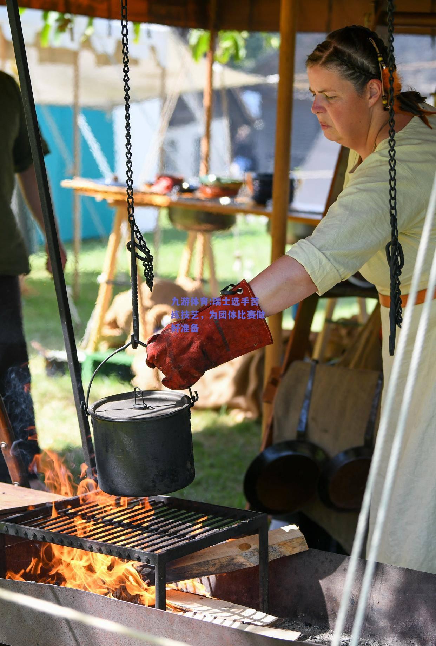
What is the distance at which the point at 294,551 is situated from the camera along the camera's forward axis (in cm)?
202

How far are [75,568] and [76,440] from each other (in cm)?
207

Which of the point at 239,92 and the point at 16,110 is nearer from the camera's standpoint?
the point at 16,110

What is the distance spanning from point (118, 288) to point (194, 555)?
5.18m

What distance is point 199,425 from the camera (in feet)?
15.8

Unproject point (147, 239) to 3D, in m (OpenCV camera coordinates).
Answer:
(-1.03, -1.23, 10.62)

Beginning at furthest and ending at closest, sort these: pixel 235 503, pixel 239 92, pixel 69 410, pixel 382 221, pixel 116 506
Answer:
pixel 239 92 > pixel 69 410 > pixel 235 503 > pixel 116 506 > pixel 382 221

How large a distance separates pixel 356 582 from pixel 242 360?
9.93 ft

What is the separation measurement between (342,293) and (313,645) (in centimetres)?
200

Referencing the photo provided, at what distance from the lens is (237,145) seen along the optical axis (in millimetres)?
15289

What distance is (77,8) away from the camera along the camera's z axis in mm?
4137

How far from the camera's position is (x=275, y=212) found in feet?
10.9

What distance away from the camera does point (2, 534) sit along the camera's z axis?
6.33ft

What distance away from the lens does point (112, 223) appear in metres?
11.5

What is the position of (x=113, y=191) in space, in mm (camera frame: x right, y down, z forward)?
(-754, -952, 5207)

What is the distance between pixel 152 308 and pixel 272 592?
323cm

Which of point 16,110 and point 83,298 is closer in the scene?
point 16,110

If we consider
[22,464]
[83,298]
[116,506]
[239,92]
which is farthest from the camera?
[239,92]

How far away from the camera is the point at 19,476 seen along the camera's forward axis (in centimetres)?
252

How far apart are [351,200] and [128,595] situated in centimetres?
119

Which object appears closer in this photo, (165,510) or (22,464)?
(165,510)

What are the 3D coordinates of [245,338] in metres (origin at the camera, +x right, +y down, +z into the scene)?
(0.06, 0.04, 1.71)

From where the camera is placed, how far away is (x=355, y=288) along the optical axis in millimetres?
3143
